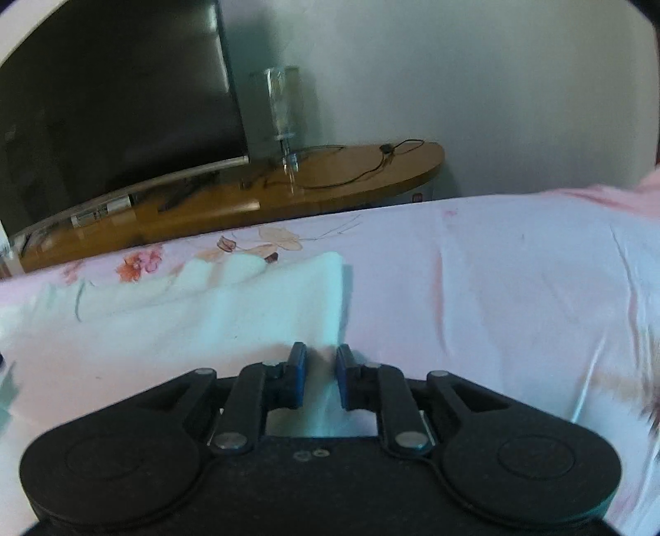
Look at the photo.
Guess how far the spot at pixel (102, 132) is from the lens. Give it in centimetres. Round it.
The camera is 60 centimetres from the spot at pixel (102, 132).
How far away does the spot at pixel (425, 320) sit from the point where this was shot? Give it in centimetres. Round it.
16 centimetres.
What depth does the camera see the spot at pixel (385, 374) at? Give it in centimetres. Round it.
Approximately 9 centimetres.
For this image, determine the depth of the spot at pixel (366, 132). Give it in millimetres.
About 858 millimetres.
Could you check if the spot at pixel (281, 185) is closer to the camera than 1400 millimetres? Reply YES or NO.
YES
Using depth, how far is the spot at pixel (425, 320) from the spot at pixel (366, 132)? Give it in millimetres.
Estimated: 847 millimetres.
